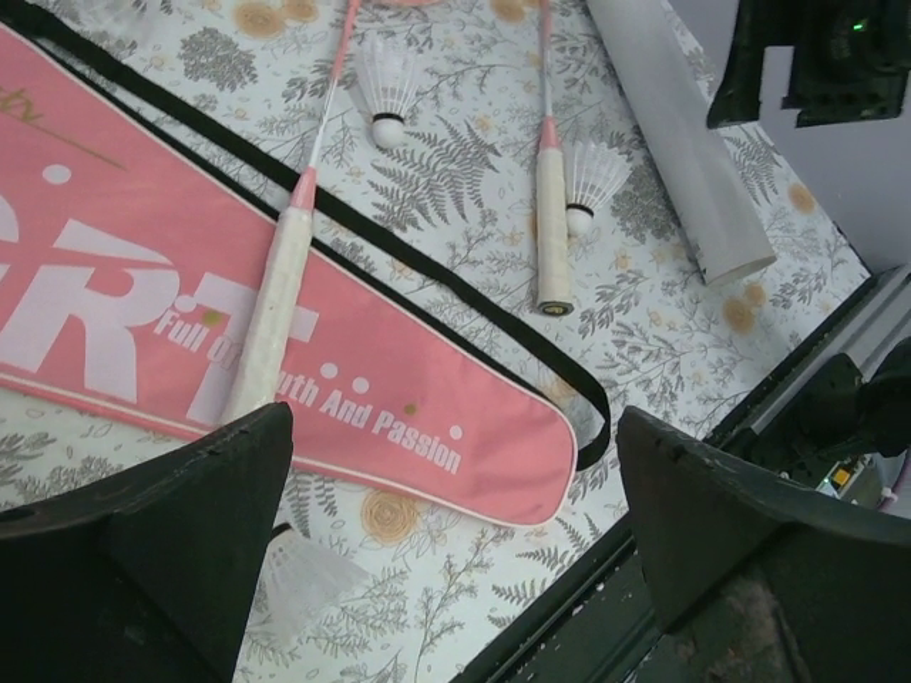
If you stuck a marker halfway between the racket shaft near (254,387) and the white feather shuttlecock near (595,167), which side of the marker would the white feather shuttlecock be on, right or left?
(1) left
(2) right
(2) right
Does the racket shaft come after or before the image centre in a right-to-left scan?
(1) before
(2) after
(2) after
If the gripper must move away from the white feather shuttlecock, should it shift right or left in this view?
(1) right
(2) left
(2) left
If this photo were rotated 180 degrees, which would then sit nearer the bottom edge, the white feather shuttlecock or the racket shaft?
(1) the racket shaft
(2) the white feather shuttlecock
(2) the white feather shuttlecock
